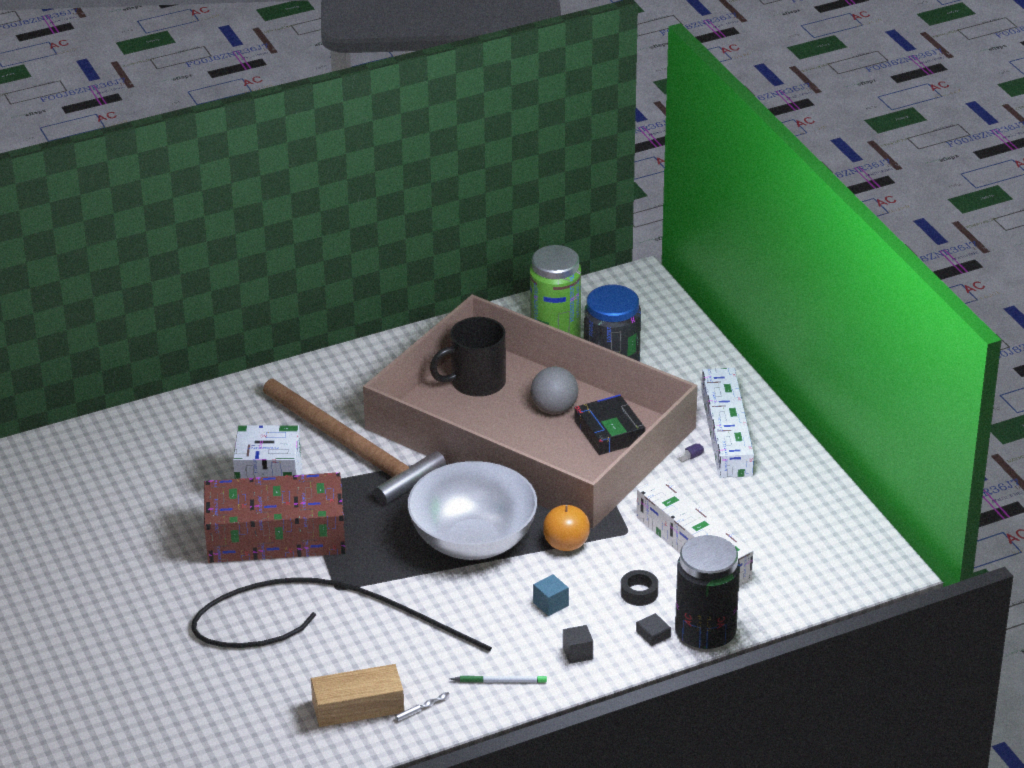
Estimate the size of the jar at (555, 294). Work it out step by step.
True size ≈ 11.7 cm
Edge pixels: (555, 245), (555, 327)
Apparent size = 327 - 245 = 82 px
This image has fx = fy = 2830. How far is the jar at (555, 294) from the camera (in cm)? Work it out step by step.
Distance from the camera = focal length · true size / apparent size = 2830 · 11.7 / 82 = 403.8 cm
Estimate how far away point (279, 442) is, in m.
3.803
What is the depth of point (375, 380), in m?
3.911
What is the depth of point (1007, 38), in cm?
599.3
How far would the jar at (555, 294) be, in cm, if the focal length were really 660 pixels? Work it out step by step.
Distance from the camera = focal length · true size / apparent size = 660 · 11.7 / 82 = 94.2 cm
